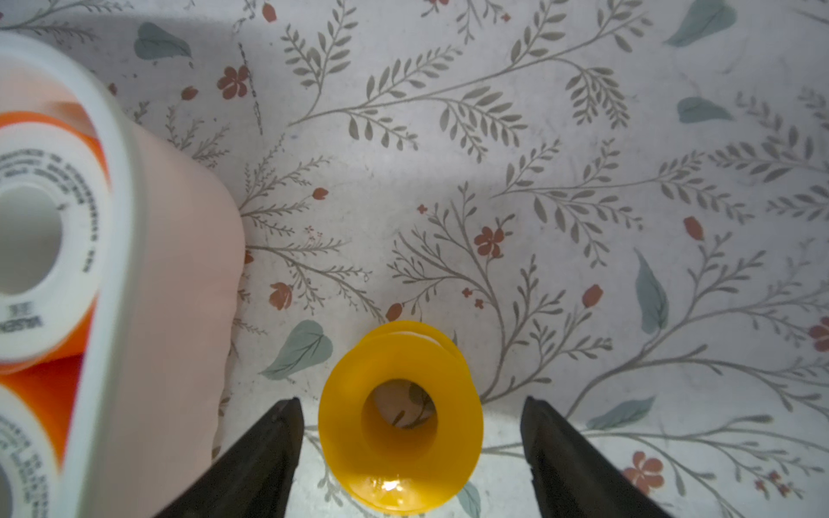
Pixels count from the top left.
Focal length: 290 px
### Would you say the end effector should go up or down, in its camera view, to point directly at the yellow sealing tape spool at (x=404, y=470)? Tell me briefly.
In the picture, down.

